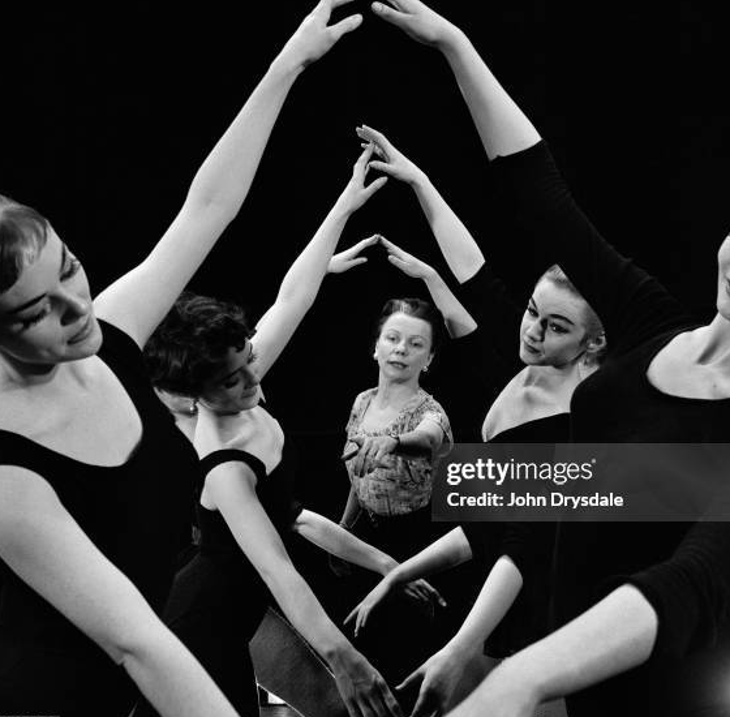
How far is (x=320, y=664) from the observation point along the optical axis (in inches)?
102

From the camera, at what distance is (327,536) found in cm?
289

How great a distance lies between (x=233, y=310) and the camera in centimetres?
213

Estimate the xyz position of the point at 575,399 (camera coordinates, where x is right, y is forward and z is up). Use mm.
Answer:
(306, 1522, -60)

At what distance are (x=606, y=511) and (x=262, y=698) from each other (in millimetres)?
3116

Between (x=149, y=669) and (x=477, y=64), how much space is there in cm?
94

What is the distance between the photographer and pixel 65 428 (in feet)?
4.14

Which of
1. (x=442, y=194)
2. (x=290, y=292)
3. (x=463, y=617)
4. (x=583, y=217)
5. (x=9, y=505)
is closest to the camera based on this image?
(x=9, y=505)

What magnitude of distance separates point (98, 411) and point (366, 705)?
1171mm

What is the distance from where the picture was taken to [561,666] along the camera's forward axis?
92cm

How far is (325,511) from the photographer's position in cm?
430

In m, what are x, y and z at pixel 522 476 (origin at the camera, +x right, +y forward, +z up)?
(0.40, 2.67, -0.30)

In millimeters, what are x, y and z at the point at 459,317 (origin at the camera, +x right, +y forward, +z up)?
(279, 3096, 121)

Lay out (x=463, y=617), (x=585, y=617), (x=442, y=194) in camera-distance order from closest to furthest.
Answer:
(x=585, y=617)
(x=463, y=617)
(x=442, y=194)

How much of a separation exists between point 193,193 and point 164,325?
0.62m

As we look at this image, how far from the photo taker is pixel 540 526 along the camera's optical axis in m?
2.51

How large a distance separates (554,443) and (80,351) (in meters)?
1.63

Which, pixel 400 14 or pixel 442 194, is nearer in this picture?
pixel 400 14

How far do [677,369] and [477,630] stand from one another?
1.08 m

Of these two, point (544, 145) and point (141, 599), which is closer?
point (141, 599)

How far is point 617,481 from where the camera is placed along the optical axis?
139 centimetres

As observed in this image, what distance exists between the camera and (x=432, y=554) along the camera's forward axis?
2801mm

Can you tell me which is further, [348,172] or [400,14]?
[348,172]
